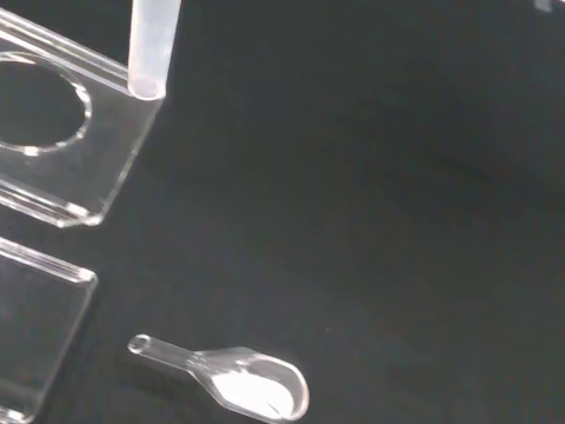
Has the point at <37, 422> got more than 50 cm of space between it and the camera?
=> no
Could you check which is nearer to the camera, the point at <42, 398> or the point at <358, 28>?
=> the point at <42, 398>
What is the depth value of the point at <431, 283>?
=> 52.5 cm
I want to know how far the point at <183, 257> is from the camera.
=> 45.9 cm
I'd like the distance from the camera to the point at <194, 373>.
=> 41.0 cm
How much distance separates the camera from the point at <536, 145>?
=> 66.8 cm
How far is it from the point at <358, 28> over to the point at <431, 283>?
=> 26.9 cm
